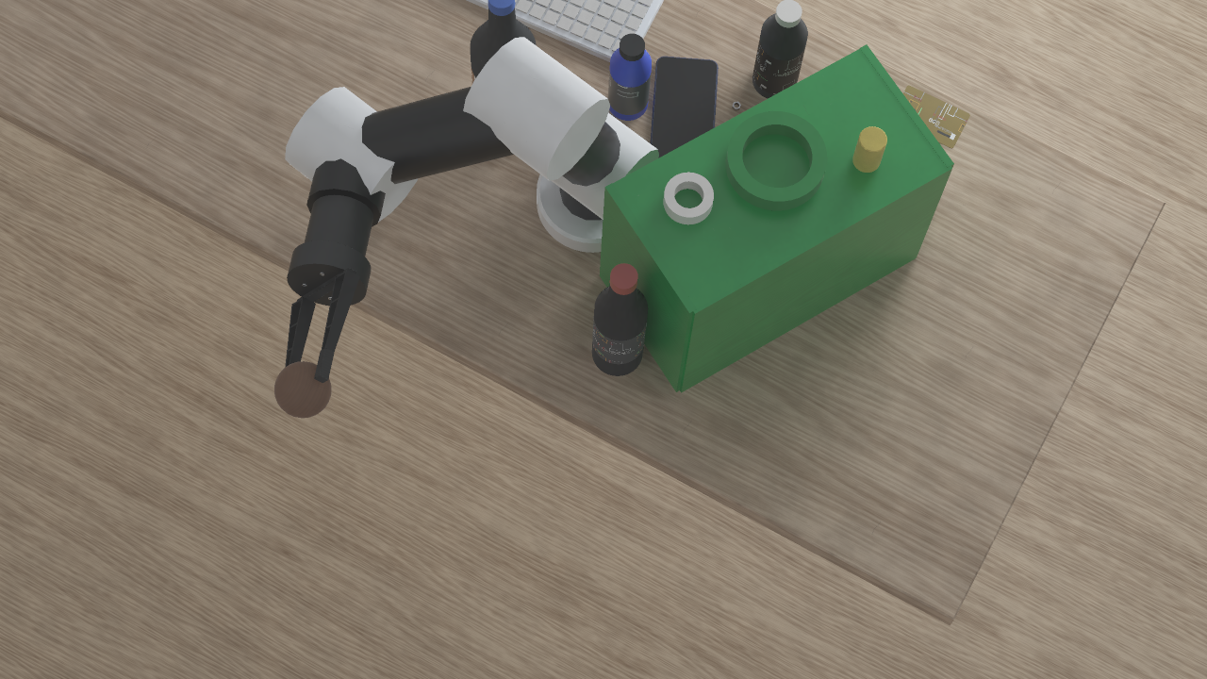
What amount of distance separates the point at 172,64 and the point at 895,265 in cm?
91.8

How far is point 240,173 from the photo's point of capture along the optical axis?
2.635m

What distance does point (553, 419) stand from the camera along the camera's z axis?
129.69 inches

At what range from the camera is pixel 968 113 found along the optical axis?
8.823 feet

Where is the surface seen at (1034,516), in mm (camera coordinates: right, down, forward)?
(644, 264, 3258)

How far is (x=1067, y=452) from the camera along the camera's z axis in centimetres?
329.6

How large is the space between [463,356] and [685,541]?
2.561 ft

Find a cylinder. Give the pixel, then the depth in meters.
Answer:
(869,149), 2.333 meters

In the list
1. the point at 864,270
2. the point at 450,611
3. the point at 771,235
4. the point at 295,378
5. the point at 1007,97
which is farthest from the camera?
the point at 1007,97

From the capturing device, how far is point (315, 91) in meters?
2.678

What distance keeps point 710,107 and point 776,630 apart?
2.896ft

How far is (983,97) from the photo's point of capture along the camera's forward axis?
11.515 ft

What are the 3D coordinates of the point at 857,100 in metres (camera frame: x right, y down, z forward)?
(0.281, -0.264, 2.413)

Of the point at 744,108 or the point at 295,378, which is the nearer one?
the point at 295,378

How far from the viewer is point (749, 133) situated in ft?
7.770

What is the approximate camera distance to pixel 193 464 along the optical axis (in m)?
3.254

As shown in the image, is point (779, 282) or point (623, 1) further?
point (623, 1)

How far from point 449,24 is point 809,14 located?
3.287 feet
